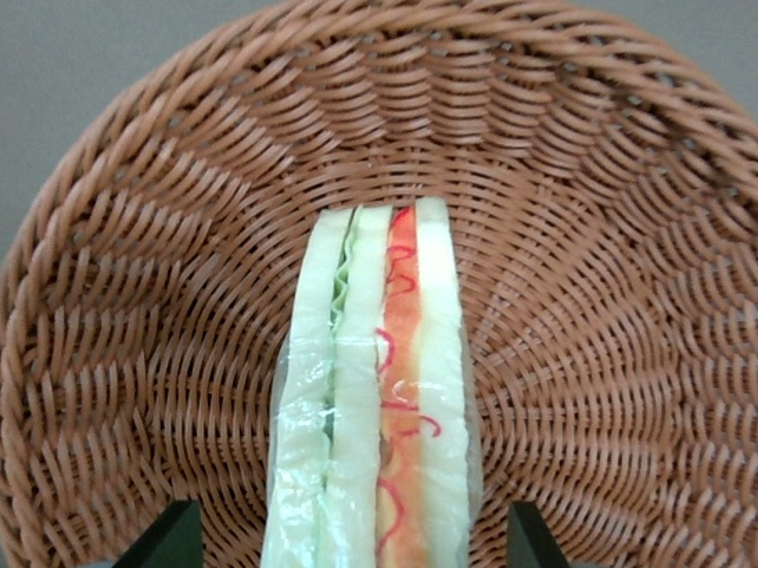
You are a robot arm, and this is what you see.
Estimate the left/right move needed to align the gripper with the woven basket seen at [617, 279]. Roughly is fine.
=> Right: 0.10 m.
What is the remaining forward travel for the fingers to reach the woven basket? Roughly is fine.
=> 0.06 m.
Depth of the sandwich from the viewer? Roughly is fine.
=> 0.13 m.
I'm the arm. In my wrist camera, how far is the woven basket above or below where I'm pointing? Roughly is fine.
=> Up: 0.07 m.
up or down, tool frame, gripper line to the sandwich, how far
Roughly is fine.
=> Up: 0.03 m.
